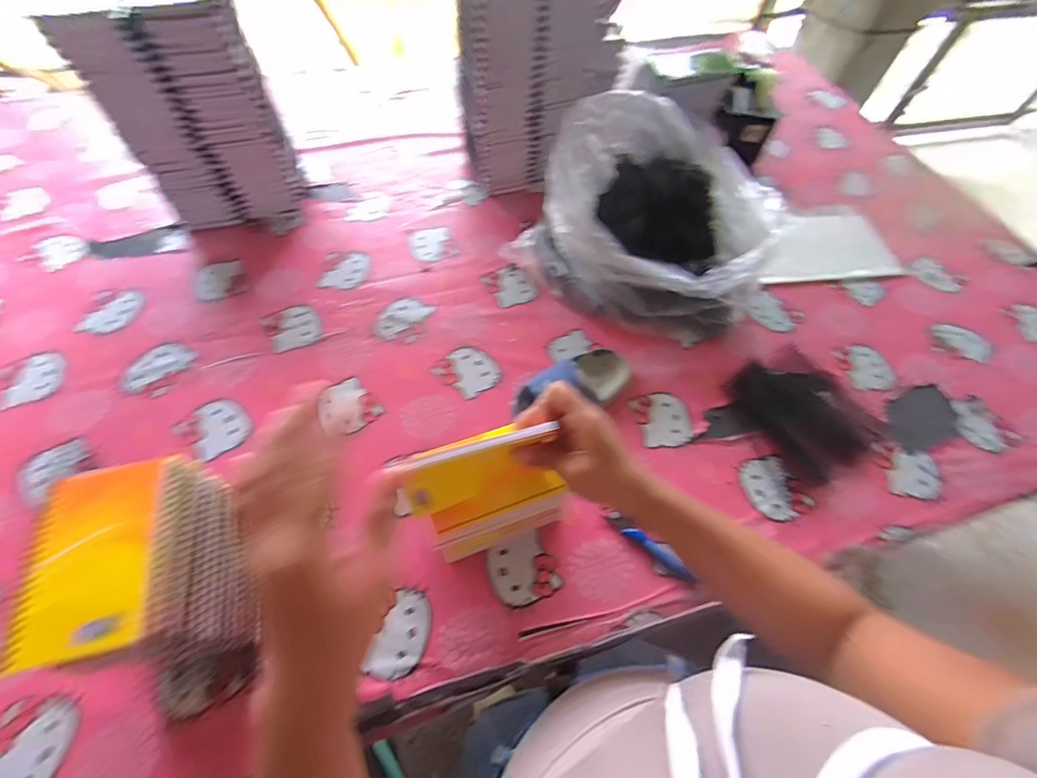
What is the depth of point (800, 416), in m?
0.575
